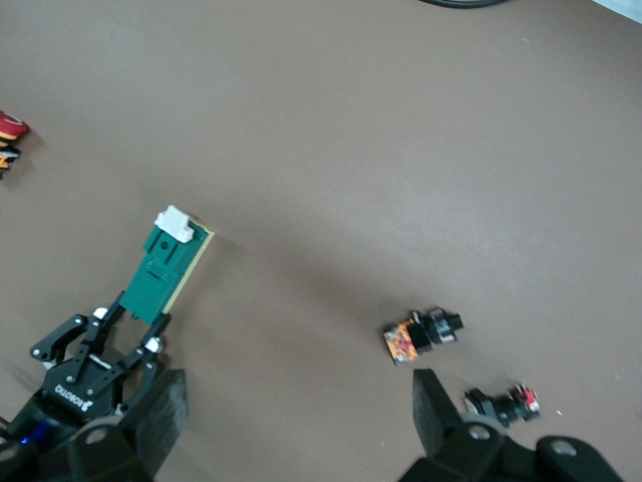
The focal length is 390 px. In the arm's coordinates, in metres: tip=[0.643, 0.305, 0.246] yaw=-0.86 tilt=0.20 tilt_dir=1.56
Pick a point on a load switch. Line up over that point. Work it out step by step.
Load switch: at (166, 267)
Going straight down, the gripper lands at: (347, 301)
Gap right in the image ~ -0.189 m
Gap up in the image ~ 0.038 m
Image right, in the arm's axes = (cos(yaw), sin(yaw)) = (cos(-0.86), sin(-0.86)) = (0.652, -0.758)
Image up, in the arm's axes = (-sin(yaw), cos(yaw)) = (0.758, 0.652)
Move = gap right * image right + gap up * image up = -0.189 * (0.652, -0.758) + 0.038 * (0.758, 0.652) = (-0.094, 0.168) m
Goal = tip + move = (0.643, 0.305) + (-0.094, 0.168) = (0.549, 0.473) m
Distance to move = sqrt((-0.094)**2 + 0.168**2) = 0.193 m
Lined up already (within 0.02 m)? 0.193 >= 0.02, so no
